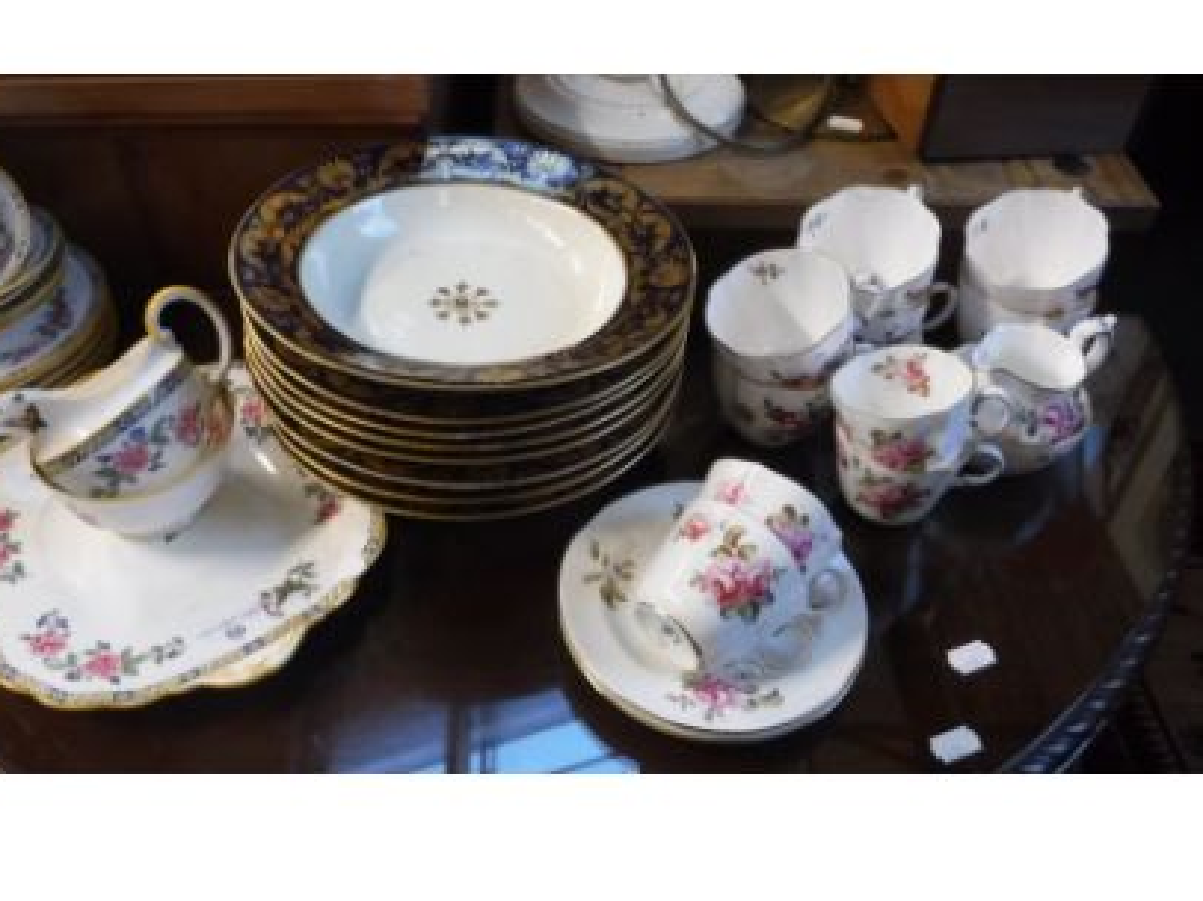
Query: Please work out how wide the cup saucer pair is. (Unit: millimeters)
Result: 148 millimeters
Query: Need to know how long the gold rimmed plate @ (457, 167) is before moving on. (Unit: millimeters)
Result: close to 243 millimeters
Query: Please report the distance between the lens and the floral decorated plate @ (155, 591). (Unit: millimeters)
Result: 847 millimeters from the camera.
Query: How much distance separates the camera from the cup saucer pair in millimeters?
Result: 800 millimeters from the camera.
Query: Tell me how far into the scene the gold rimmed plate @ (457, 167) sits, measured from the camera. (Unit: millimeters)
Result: The depth is 939 millimeters.
